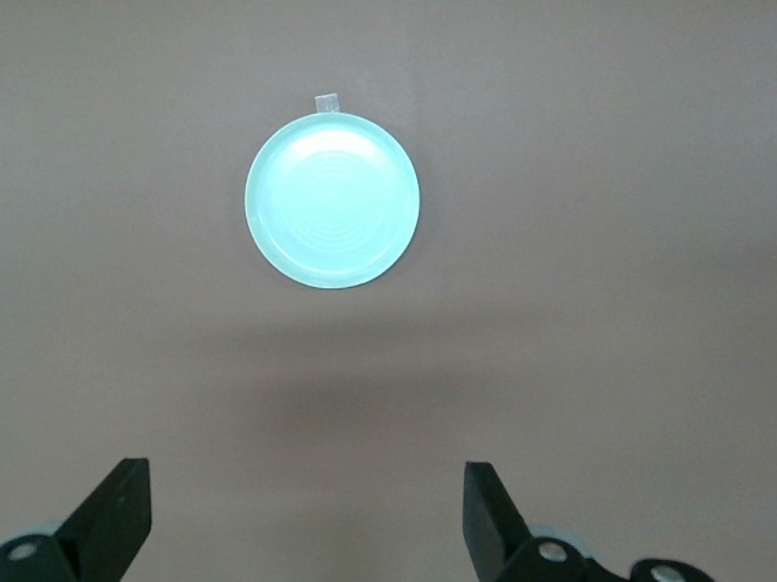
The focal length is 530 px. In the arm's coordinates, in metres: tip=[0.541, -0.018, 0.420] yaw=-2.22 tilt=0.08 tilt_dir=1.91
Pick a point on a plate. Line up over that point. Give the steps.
Plate: pixel (332, 191)
Going straight down, the gripper lands at: (350, 267)
Offset right in the picture ≈ -0.018 m
Offset up in the picture ≈ 0.083 m
Picture right, in the arm's axes = (cos(yaw), sin(yaw)) = (cos(-2.22), sin(-2.22)) = (-0.605, -0.797)
Picture up, in the arm's axes = (-sin(yaw), cos(yaw)) = (0.797, -0.605)
Move = offset right × picture right + offset up × picture up = -0.018 × (-0.605, -0.797) + 0.083 × (0.797, -0.605) = (0.077, -0.036) m
Goal = tip + move = (0.541, -0.018) + (0.077, -0.036) = (0.618, -0.054) m
Length of the move = √(0.077² + (-0.036)²) = 0.085 m
Lined up already (within 0.02 m)? 0.085 ≥ 0.02, so no
